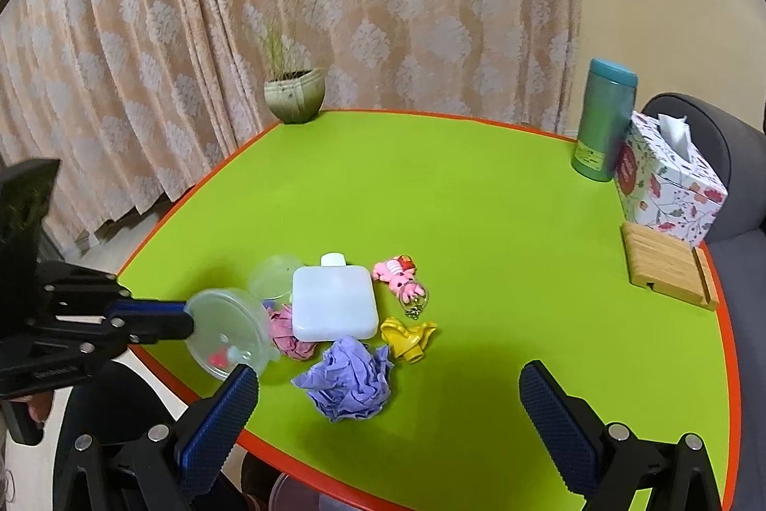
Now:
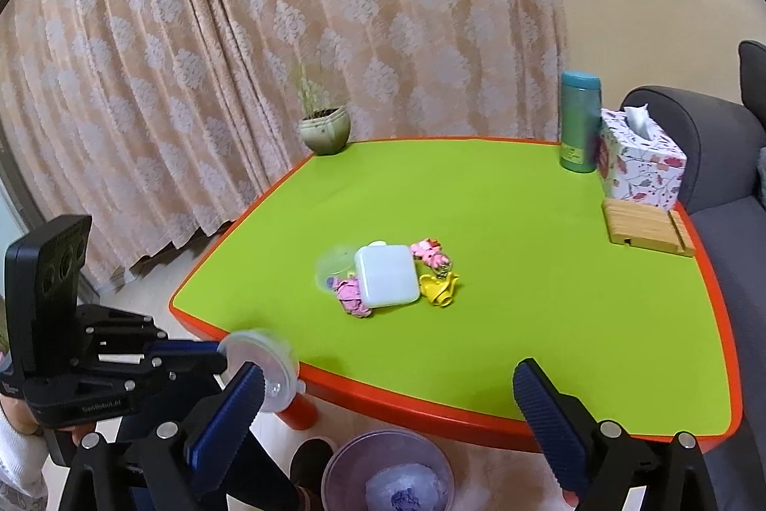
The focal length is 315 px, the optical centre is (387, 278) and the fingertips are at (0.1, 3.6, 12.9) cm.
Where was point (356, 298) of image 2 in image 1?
[291, 335]
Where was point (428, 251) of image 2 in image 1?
[397, 277]
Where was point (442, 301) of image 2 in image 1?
[411, 359]
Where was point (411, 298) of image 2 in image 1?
[369, 334]
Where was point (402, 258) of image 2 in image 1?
[359, 290]
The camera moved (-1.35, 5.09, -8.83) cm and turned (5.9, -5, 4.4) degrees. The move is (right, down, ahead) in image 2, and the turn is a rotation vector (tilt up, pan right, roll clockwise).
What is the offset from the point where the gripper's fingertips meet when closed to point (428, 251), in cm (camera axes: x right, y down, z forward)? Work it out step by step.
In image 1: (397, 277)
Lens distortion: small
Corrected for the turn = (397, 277) rotated by (-5.9, 5, -4.4) degrees = (426, 308)
Disparity in y = 308 − 251 = 57 px
Pixels from centre = 308 − 278 = 30 px
Depth = (focal length × move down − pixels from centre × move ahead) / disparity = (315 × 5.09 − 30 × (-8.83)) / 57 = (1603.35 − (-264.9)) / 57 = 1868.25 / 57 = 32.8 cm
Right of the camera = (x − centre x) × depth / focal length = (428 − 387) × 32.8 / 315 = 4.3 cm
Down from the camera = (y − centre y) × depth / focal length = (251 − 278) × 32.8 / 315 = -2.8 cm
From the fingertips = (right, down, depth) − fingertips = (4.3, -2.8, 32.8) − (0.1, 3.6, 12.9) = (4.2, -6.4, 19.9) cm
Between the fingers? no
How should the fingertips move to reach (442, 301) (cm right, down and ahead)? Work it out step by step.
In image 1: (411, 359)
Lens distortion: small
Corrected for the turn = (411, 359) rotated by (-5.9, 5, -4.4) degrees = (448, 393)
Disparity in y = 393 − 301 = 92 px
Pixels from centre = 393 − 278 = 115 px
Depth = (focal length × move down − pixels from centre × move ahead) / disparity = (315 × 5.09 − 115 × (-8.83)) / 92 = (1603.35 − (-1015.45)) / 92 = 2618.8 / 92 = 28.5 cm
Right of the camera ≈ 5.1 cm
Down from the camera ≈ 2.2 cm
From the fingertips = (right, down, depth) − fingertips = (5.1, 2.2, 28.5) − (0.1, 3.6, 12.9) = (5.0, -1.4, 15.6) cm
Between the fingers? no
